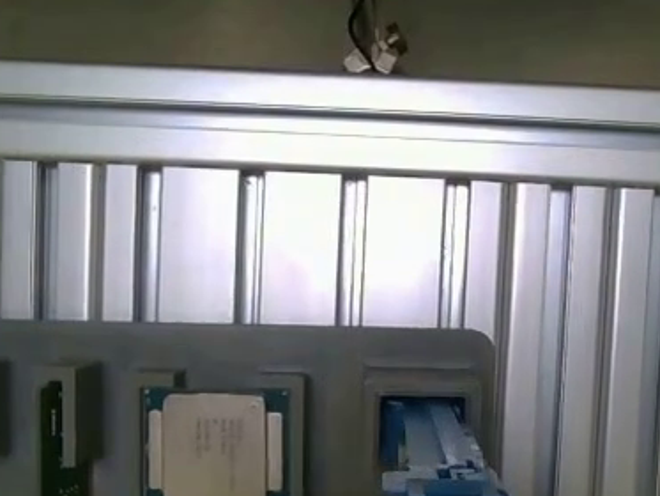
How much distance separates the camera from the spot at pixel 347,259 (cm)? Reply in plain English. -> The distance from the camera to the spot at pixel 347,259 is 27.0 centimetres.
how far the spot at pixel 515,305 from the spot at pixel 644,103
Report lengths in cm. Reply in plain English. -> The real-world distance between the spot at pixel 515,305 and the spot at pixel 644,103 is approximately 9.1 centimetres.
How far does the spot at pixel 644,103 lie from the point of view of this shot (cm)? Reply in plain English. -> The spot at pixel 644,103 lies at roughly 26.2 centimetres from the camera.
